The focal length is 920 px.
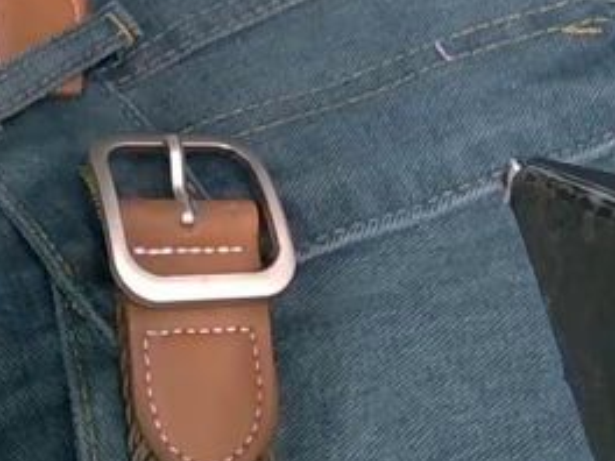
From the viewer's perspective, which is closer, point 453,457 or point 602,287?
point 602,287

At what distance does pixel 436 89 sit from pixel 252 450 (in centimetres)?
9.9

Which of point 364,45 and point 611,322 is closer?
point 611,322

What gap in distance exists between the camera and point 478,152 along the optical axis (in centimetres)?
22.5

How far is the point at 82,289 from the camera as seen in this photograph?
0.616 feet

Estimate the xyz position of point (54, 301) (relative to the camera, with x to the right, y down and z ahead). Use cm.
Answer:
(-5.3, 1.5, 18.9)

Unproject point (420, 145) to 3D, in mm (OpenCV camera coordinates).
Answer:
(26, -21, 224)

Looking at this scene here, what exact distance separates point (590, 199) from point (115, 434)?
119 millimetres

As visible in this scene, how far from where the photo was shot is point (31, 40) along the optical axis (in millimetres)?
208

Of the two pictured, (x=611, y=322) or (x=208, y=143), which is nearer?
(x=611, y=322)

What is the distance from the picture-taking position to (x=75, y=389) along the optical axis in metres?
0.18

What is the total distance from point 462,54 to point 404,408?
0.290 ft

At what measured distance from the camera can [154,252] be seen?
0.19 m

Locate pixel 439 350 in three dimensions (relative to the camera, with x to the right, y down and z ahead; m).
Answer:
(0.027, 0.025, 0.210)

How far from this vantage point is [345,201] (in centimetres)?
21.7

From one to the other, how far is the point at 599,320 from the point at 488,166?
0.446ft

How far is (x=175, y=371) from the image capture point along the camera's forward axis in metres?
0.18

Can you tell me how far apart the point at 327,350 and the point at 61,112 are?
0.267ft

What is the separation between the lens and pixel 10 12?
208mm

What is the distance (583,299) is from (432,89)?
0.14 m

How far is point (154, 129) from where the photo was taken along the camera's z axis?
21.5cm
